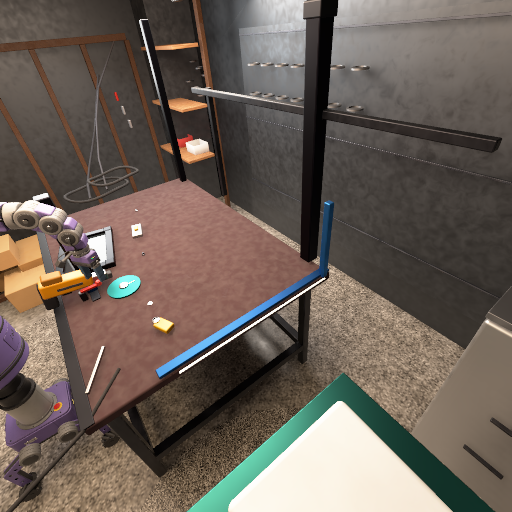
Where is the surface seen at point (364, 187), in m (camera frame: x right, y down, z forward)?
(0.800, -0.505, 2.103)

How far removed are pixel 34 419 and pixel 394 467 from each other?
1732mm

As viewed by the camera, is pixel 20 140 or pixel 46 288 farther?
pixel 20 140

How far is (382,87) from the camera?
170.0 centimetres

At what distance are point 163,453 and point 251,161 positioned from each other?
2700 mm

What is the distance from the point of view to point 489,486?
1355 mm

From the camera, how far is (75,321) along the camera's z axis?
1.449 m

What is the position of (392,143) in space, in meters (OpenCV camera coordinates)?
(0.858, -0.707, 1.795)

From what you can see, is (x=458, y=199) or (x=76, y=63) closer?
(x=458, y=199)

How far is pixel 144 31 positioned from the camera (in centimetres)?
201.6

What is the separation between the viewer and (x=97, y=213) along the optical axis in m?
2.355

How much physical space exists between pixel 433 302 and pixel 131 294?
2.086 meters

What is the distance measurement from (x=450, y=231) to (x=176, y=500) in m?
2.182

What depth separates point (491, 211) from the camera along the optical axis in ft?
4.983

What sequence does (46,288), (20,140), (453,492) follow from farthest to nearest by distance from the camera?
(20,140), (46,288), (453,492)

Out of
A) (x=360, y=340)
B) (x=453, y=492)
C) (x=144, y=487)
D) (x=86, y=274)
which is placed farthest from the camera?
(x=360, y=340)

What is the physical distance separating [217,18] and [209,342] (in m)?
3.026

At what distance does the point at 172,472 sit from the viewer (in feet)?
5.344

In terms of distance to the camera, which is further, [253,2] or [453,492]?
[253,2]

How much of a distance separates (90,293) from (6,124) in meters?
2.517

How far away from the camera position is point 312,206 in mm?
1432

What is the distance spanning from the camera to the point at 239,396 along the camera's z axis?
1729 millimetres

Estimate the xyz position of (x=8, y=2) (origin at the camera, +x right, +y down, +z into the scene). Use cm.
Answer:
(-216.4, -221.7, 249.6)
